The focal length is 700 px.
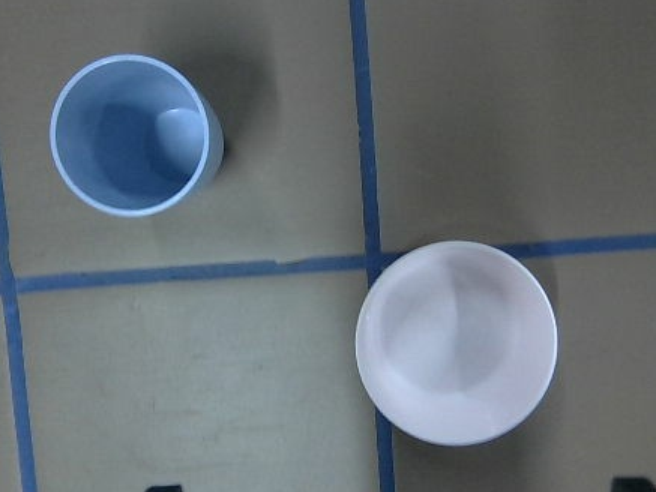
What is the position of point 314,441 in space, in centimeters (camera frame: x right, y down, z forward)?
(-0.9, 13.0, 46.2)

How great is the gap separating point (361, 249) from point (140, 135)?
157mm

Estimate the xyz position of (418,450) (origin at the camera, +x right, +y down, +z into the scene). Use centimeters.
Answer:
(6.0, 13.6, 46.1)

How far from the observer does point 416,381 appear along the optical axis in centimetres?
45.2

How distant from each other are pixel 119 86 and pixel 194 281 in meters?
0.135

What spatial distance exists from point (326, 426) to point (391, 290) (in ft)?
0.333

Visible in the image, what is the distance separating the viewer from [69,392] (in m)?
0.462

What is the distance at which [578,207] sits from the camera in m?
0.443

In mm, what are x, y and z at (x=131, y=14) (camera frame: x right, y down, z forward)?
(-123, -145, 438)

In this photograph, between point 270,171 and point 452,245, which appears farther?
point 270,171

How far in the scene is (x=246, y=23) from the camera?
0.437 metres

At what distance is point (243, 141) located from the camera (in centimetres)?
44.4

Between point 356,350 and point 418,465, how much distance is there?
105mm

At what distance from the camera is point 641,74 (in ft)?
1.425

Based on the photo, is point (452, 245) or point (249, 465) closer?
point (452, 245)

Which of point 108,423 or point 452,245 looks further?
point 108,423

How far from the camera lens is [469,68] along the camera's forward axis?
1.431ft

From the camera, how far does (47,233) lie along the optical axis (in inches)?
17.82

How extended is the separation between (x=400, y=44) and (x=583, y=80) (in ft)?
0.385

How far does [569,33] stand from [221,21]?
218 mm

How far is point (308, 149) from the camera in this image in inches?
17.46
